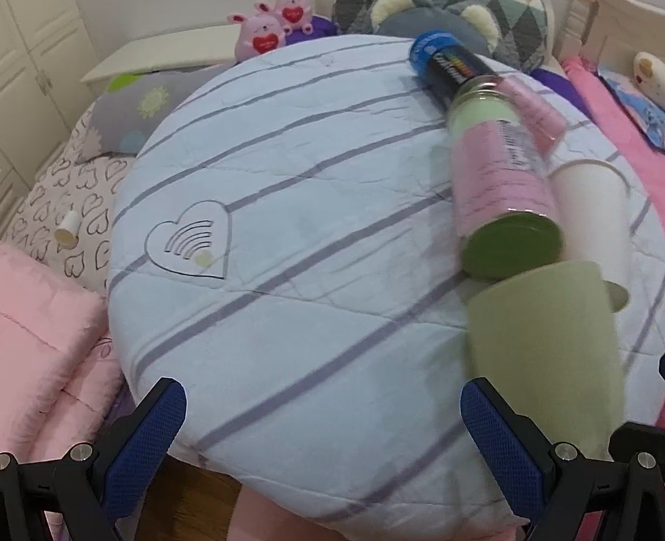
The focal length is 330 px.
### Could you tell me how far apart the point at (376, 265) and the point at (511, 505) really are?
15.2 centimeters

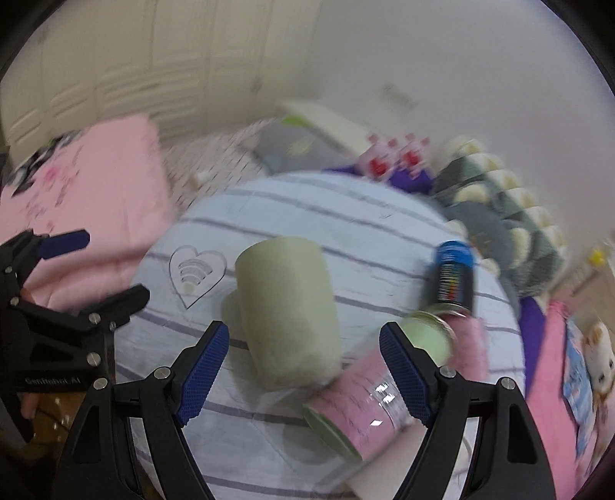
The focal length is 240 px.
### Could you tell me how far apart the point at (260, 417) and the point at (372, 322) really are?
13.9 centimeters

